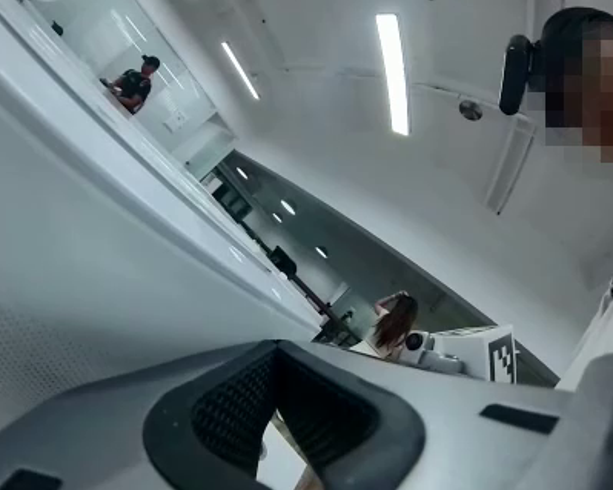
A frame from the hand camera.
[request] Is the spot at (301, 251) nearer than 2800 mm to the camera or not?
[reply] No.
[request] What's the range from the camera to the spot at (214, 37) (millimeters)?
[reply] 3477 mm.
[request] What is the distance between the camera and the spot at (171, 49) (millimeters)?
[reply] 3144 mm.
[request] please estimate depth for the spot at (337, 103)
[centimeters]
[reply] 363.5 cm.
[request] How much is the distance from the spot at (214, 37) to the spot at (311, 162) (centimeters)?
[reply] 338.6 cm.
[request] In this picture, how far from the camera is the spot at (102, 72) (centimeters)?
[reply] 254.0 cm.
